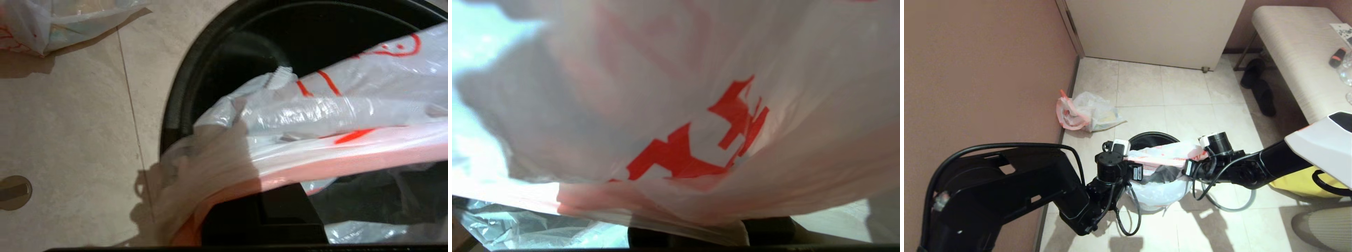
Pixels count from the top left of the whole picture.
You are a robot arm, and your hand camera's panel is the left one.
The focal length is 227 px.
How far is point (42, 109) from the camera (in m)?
0.430
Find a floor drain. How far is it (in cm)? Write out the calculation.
Position in the image: (14, 193)
Endpoints: (16, 175), (16, 209)
Size in pixels = 209 − 175 = 34 px
True size ≈ 5.9 cm
Depth = focal length × true size / size in pixels = 227 × 5.9 / 34 = 39.4 cm
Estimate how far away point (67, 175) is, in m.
0.413
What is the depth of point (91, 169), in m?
0.420
